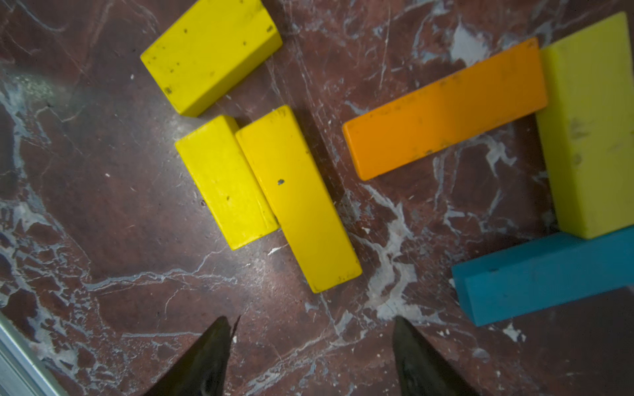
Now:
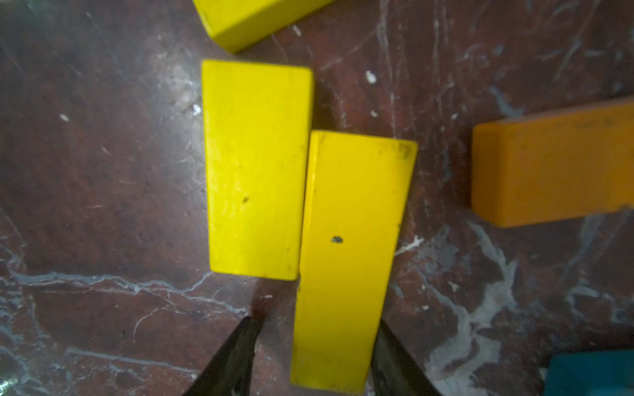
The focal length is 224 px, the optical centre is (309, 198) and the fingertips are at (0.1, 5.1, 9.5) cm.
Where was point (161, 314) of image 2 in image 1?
[181, 293]
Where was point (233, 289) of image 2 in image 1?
[224, 264]
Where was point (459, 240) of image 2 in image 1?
[358, 197]
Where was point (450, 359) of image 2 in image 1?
[383, 286]
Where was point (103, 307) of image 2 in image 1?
[143, 296]
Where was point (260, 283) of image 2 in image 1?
[240, 256]
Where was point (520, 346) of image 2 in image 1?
[427, 265]
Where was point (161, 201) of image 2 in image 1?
[170, 213]
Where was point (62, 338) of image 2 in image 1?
[118, 327]
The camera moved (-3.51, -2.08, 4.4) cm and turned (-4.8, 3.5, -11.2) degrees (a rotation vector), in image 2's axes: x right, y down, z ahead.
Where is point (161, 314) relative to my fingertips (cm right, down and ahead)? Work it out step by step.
Match in image 1: (181, 293)
Lens distortion: small
With the camera's turn undone = (181, 293) rotated by (4.8, -3.5, 11.2) degrees = (151, 247)
Disparity in y = 247 - 314 = -67 px
Pixels from centre = 247 - 198 = 49 px
Depth = (focal length * move down - pixels from centre * move ahead) / disparity = (224 * (-2.08) - 49 * 4.4) / (-67) = (-465.92 - 215.6) / (-67) = -681.52 / (-67) = 10.2 cm
Right of the camera ~ -6.7 cm
Down from the camera ~ 4.9 cm
Offset = (right, down, depth) - fingertips = (-6.7, 4.9, 10.2) - (0.1, 5.1, 9.5) = (-6.8, -0.2, 0.7) cm
Between the fingers? no
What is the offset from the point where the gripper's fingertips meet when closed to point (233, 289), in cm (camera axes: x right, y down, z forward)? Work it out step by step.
Match in image 1: (224, 264)
Lens distortion: small
With the camera's turn undone = (224, 264) rotated by (4.8, -3.5, 11.2) degrees = (200, 227)
Disparity in y = 227 - 289 = -62 px
Pixels from centre = 227 - 198 = 29 px
Depth = (focal length * move down - pixels from centre * move ahead) / disparity = (224 * (-2.08) - 29 * 4.4) / (-62) = (-465.92 - 127.6) / (-62) = -593.52 / (-62) = 9.6 cm
Right of the camera ~ -3.2 cm
Down from the camera ~ 3.6 cm
Offset = (right, down, depth) - fingertips = (-3.2, 3.6, 9.6) - (0.1, 5.1, 9.5) = (-3.3, -1.5, 0.1) cm
Between the fingers? maybe
